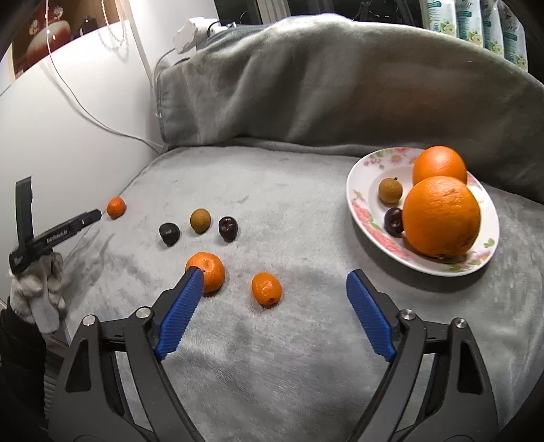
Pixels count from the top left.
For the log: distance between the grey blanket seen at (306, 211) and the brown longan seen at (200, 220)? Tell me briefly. About 12 cm, straight-line.
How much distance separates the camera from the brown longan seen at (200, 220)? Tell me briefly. 23 cm.
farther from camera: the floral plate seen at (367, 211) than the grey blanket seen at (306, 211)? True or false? false
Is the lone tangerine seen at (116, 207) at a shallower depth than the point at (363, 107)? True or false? false
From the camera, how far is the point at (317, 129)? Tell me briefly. It's roughly 29 cm from the lens.
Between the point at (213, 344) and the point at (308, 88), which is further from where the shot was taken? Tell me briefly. The point at (308, 88) lies farther out.
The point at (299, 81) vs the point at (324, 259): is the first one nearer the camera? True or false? false
